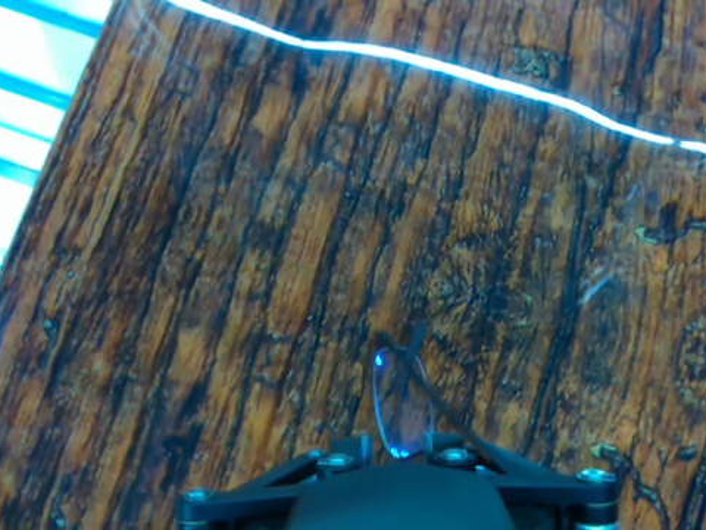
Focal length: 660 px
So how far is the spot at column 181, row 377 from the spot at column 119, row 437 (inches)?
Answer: 1.4
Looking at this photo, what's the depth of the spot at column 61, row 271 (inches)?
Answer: 12.4
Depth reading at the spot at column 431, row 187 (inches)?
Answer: 12.6
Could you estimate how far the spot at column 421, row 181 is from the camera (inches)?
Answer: 12.7
